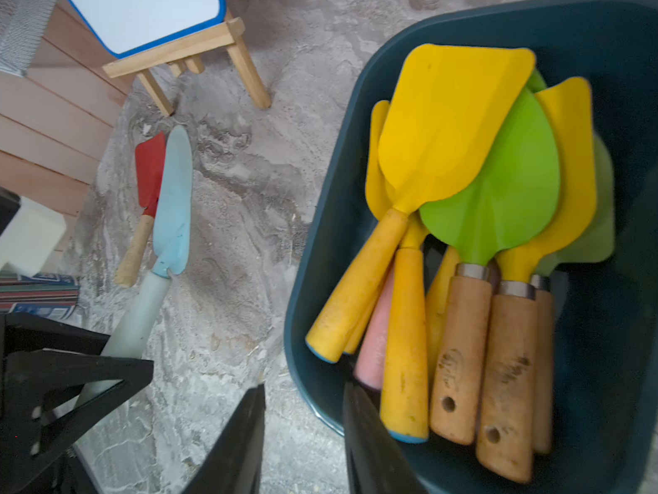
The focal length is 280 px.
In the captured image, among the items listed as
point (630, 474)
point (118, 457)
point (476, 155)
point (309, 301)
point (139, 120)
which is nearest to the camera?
point (630, 474)

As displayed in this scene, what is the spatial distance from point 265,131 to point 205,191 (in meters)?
0.10

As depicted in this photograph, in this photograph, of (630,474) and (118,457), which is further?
(118,457)

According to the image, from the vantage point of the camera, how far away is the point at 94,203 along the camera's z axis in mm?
435

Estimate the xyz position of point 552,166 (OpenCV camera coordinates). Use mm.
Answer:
(116, -39, 156)

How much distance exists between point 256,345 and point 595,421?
0.747 feet

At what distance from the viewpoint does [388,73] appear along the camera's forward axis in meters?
0.20

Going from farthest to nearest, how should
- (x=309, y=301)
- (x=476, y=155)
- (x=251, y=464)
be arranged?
(x=309, y=301)
(x=476, y=155)
(x=251, y=464)

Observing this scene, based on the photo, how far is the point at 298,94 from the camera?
0.30 metres

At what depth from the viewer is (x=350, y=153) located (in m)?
0.20

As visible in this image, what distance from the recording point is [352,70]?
28.0 centimetres

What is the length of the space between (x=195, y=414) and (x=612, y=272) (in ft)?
1.11

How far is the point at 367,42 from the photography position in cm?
28.0

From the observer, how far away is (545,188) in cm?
15.7

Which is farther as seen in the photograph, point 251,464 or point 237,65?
point 237,65

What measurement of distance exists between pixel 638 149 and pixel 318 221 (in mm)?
177

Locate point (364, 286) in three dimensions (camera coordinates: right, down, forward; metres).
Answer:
(0.021, 0.023, 0.179)

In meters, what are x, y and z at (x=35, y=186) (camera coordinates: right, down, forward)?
(-0.527, -0.100, 0.457)

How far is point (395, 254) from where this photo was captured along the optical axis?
19.8 cm

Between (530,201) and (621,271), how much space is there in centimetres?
5.0

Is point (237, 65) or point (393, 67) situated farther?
point (237, 65)

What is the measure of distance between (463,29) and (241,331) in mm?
284

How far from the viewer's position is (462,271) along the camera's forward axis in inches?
6.76
